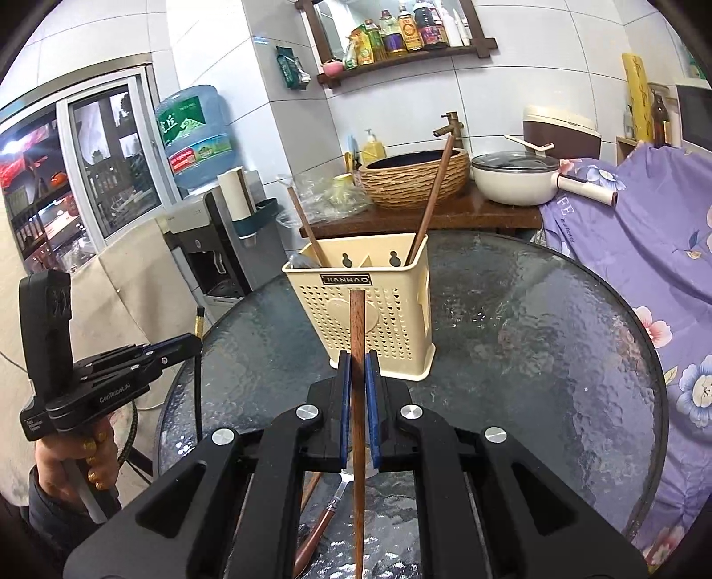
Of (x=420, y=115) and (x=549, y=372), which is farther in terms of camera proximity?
(x=420, y=115)

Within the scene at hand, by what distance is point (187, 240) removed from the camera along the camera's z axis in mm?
924

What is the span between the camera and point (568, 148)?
58.9cm

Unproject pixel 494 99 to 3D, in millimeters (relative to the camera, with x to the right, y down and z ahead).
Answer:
(550, -742, 790)

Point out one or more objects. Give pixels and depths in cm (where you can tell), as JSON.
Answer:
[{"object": "holder", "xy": [369, 307]}, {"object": "wooden chopstick", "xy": [357, 325], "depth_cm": 11.6}, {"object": "black chopstick", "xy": [199, 320]}]

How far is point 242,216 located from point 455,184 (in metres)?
0.69

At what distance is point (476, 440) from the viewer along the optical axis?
0.07 m

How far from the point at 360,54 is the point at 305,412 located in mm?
1216

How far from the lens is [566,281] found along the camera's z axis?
1.198 ft

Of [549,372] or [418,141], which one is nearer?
[549,372]

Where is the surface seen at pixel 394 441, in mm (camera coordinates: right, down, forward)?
(11, 45, 70)

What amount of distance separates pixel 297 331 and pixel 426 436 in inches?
15.82

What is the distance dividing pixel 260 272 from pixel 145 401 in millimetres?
758

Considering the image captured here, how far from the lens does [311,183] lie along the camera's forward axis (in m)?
0.93

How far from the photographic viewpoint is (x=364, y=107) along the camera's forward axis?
1.03 m

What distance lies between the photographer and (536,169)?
55.0 centimetres

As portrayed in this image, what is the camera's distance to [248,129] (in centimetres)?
85.7

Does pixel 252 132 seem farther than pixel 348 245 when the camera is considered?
Yes
